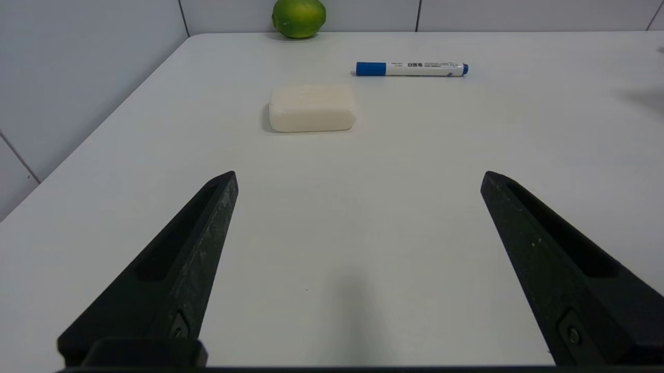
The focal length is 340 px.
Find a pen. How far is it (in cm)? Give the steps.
Pixel: (412, 69)
Edge pixels: (355, 69), (467, 69)
Size in the image = 467 - 355 = 112 px
Real size ≈ 14.3 cm
Depth = focal length × real size / size in the image = 340 × 14.3 / 112 = 43.4 cm
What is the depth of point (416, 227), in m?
0.236
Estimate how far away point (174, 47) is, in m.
0.538
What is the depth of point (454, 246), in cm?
22.2
